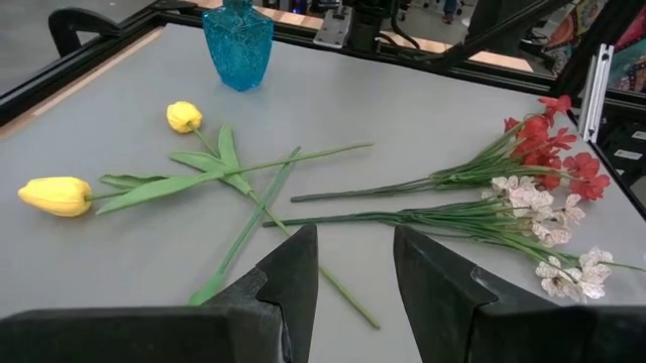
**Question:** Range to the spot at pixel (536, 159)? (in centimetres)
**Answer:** 38.1 centimetres.

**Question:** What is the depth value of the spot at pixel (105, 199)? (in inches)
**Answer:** 11.7 inches.

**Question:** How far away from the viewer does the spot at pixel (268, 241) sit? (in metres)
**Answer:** 0.289 metres.

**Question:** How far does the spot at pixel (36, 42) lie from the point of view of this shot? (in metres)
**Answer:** 2.104 metres.

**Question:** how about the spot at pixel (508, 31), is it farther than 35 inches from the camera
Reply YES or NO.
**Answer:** NO.

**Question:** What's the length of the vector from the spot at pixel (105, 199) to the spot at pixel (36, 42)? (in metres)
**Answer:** 2.639 metres.

